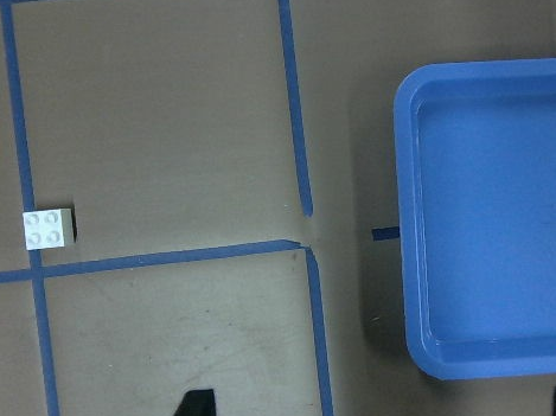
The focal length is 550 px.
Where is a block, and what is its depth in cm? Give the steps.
Position in the image: (48, 226)
Opposite edges: (25, 231), (72, 226)
Span in the image = √((72 − 25)² + (231 − 226)²) = 47 px
Real span ≈ 4.1 cm
Depth = focal length × real span / span in the image = 550 × 4.1 / 47 = 48.0 cm
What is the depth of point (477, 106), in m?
0.489
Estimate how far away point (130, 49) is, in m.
0.481
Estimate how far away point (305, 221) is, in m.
0.487
